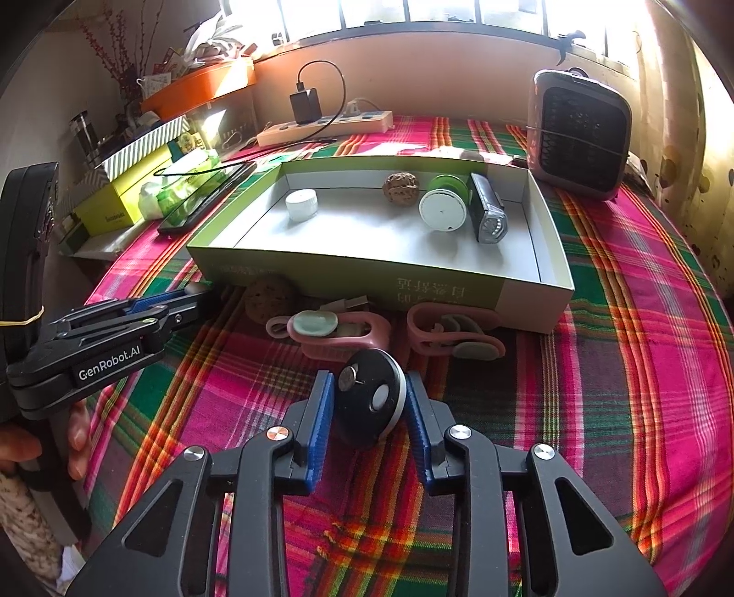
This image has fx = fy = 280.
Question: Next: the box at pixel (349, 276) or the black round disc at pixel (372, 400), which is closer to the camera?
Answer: black round disc

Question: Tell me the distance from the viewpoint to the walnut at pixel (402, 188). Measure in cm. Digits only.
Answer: 20.5

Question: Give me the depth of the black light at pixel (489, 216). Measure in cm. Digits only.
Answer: 16.4

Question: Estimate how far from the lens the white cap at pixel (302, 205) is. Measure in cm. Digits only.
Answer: 21.9

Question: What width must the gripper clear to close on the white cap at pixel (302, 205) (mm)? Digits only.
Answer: 27

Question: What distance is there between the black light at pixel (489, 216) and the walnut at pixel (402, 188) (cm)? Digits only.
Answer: 7.4

